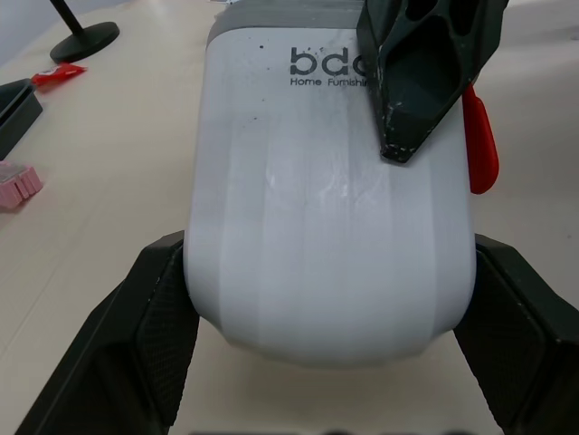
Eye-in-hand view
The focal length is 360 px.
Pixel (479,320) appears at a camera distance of 7 cm.
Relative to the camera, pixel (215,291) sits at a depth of 7 cm.
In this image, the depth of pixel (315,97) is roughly 8 cm.
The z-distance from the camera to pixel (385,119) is 7 cm.
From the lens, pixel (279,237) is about 7 cm away.
